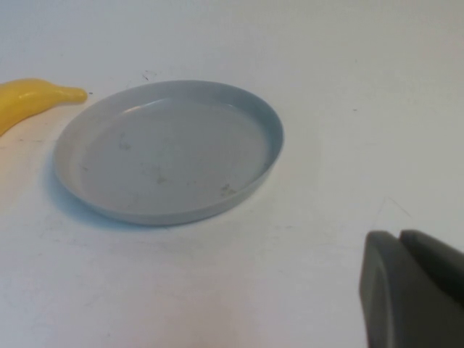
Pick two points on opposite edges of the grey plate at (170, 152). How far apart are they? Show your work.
Physical span ≈ 18.0 cm
Edges: (54, 157), (281, 148)
Span in the image = √((281 - 54)² + (157 - 148)²) = 227 px
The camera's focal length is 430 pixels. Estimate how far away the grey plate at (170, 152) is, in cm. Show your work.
Distance = focal length · physical span / span in the image = 430 · 18.0 / 227 = 34.1 cm
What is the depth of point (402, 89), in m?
0.435
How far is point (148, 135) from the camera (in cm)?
38.2
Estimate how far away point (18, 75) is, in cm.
47.8
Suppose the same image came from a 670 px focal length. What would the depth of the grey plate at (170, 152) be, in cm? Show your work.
Distance = focal length · physical span / span in the image = 670 · 18.0 / 227 = 53.1 cm
